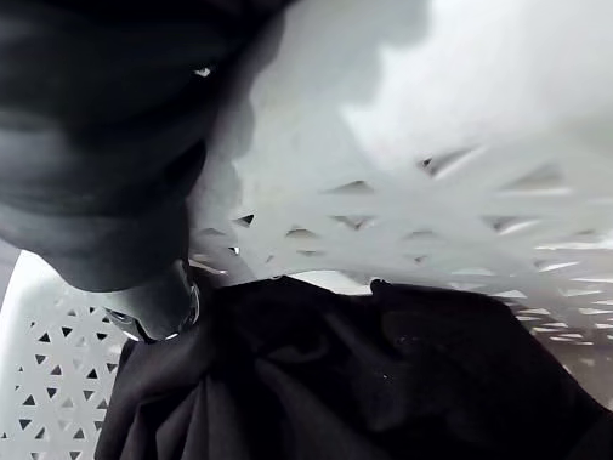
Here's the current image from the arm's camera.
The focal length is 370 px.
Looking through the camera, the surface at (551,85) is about 4.8cm away.
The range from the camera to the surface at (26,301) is 15.4cm.
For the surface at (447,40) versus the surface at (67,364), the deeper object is the surface at (67,364).
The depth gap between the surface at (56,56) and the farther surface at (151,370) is 6.7cm.
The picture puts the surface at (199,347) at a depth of 9.7cm.
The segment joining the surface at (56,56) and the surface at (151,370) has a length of 9.3cm.
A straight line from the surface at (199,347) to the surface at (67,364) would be 11.1cm long.
